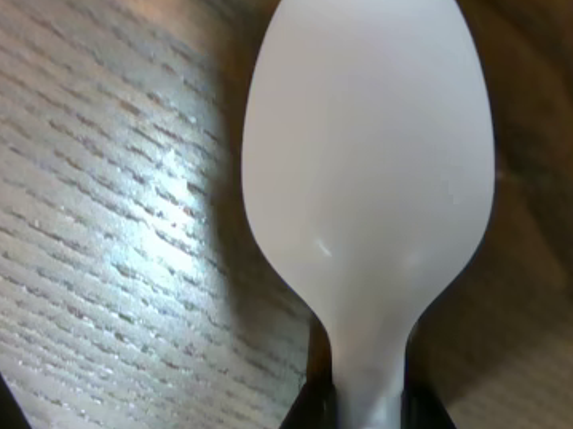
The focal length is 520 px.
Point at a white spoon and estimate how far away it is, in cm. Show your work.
Position in the image: (369, 169)
Opposite edges: (251, 225), (486, 225)
Span in pixels = 486 − 251 = 235 px
True span ≈ 3.4 cm
Distance = focal length × true span / span in pixels = 520 × 3.4 / 235 = 7.5 cm
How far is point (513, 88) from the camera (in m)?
0.072
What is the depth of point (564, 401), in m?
0.097
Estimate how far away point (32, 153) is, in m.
0.075
